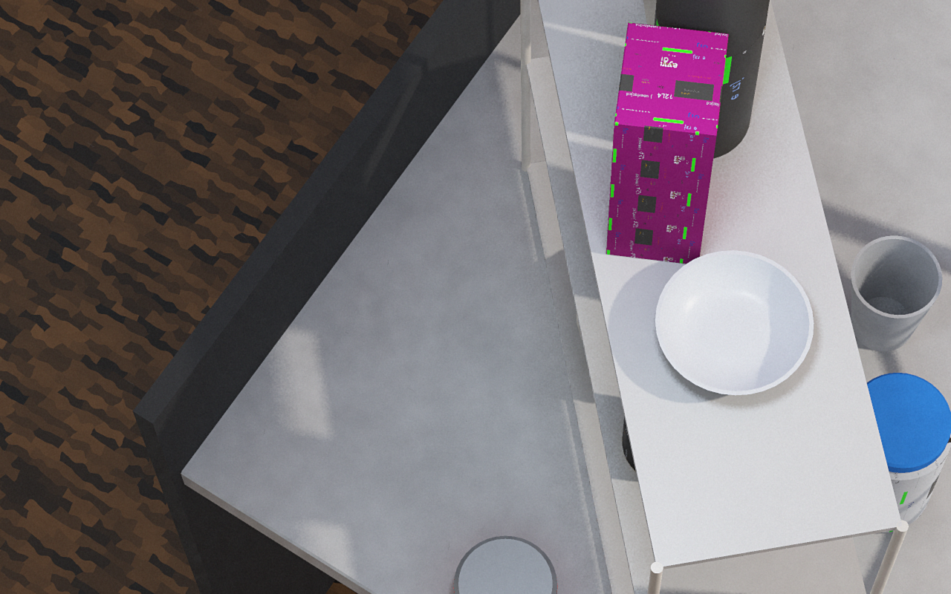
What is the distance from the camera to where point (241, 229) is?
309.7 centimetres

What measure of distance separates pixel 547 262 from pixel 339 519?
0.963ft

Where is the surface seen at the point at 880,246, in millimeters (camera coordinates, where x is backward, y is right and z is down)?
(-2223, 340, -43)

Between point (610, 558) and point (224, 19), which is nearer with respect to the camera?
point (610, 558)

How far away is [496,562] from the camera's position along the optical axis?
2.172 metres

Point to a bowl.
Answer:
(734,322)

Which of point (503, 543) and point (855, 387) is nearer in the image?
point (855, 387)

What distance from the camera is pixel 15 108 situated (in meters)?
3.168

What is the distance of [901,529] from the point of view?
1.810 meters

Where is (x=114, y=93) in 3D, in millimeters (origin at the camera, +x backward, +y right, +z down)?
(-3174, -432, -244)

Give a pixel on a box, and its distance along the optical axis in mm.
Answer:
(664, 142), 1729 mm

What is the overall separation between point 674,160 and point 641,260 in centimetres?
16.1

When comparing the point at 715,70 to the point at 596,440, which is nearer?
the point at 715,70

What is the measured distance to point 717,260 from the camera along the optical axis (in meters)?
1.872

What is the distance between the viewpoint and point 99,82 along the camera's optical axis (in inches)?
125.23

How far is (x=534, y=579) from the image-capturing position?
85.25 inches

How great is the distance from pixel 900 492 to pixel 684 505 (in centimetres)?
35.8

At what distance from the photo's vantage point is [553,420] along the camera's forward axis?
226.0 cm

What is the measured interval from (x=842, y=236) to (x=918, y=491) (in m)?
0.289
